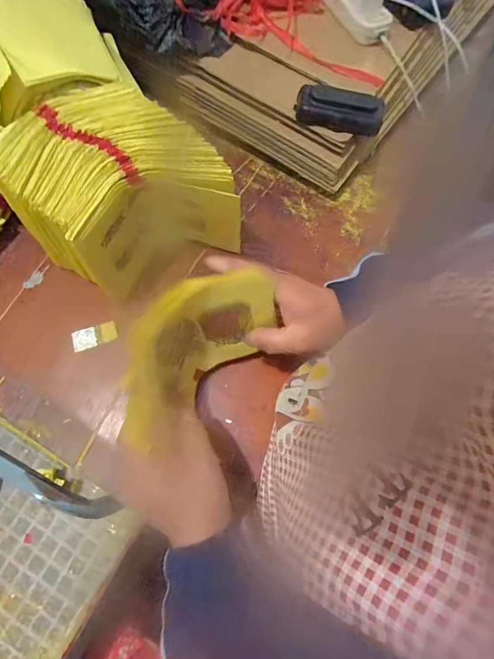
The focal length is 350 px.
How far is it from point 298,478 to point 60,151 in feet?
1.20

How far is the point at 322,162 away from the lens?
1.497 ft

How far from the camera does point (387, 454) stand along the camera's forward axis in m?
0.17

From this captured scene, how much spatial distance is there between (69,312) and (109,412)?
0.14 meters

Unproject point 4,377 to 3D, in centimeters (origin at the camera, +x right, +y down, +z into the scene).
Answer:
(-28.0, 5.6, 39.2)

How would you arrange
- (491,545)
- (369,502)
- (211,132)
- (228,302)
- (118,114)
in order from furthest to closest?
(211,132)
(118,114)
(228,302)
(369,502)
(491,545)

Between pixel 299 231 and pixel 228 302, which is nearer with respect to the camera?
pixel 228 302

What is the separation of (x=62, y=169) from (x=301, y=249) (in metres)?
0.29

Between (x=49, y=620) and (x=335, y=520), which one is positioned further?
(x=49, y=620)

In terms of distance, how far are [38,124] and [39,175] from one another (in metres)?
0.08

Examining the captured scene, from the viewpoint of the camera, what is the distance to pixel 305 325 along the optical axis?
312 millimetres

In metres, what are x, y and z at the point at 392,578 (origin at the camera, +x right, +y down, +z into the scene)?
(0.055, 0.094, 0.134)

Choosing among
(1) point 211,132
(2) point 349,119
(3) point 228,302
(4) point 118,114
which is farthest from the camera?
(1) point 211,132

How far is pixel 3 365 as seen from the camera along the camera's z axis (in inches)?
15.63

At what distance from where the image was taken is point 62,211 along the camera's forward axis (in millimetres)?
306

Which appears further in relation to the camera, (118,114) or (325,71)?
(325,71)

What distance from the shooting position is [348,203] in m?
0.49

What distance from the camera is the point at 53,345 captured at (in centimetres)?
40.9

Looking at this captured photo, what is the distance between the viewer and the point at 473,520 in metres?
0.14

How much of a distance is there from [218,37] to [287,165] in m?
0.19

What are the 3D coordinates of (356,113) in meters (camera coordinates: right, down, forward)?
(0.132, -0.263, 0.425)

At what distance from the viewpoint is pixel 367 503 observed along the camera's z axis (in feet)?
0.52
